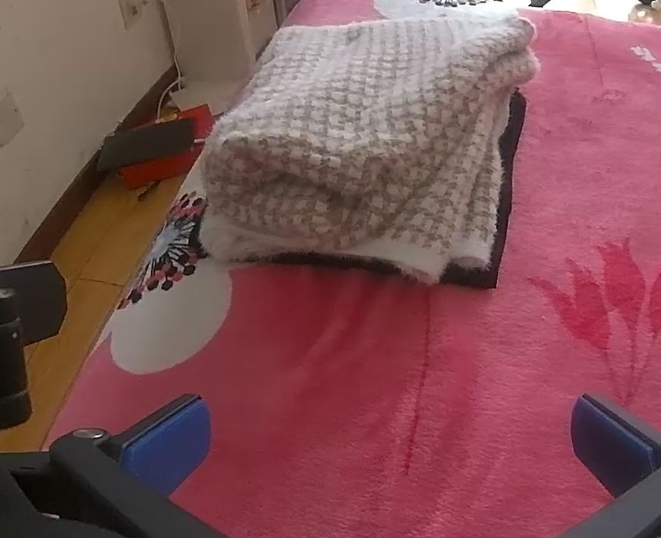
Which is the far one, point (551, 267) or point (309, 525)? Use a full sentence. When point (551, 267) and point (309, 525) are compared by camera distance, the farther is point (551, 267).
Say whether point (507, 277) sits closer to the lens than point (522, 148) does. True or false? True.
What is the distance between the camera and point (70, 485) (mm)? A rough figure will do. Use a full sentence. From the look of it, point (70, 485) is 77 millimeters from the camera.
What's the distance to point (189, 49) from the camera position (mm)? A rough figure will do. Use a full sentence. The range from the camera to point (189, 49) is 1448 millimeters.
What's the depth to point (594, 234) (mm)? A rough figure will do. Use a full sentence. Point (594, 234) lies at roughly 402 millimeters from the camera.
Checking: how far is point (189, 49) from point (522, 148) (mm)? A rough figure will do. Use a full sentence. Point (189, 49) and point (522, 148) are 1231 millimeters apart.
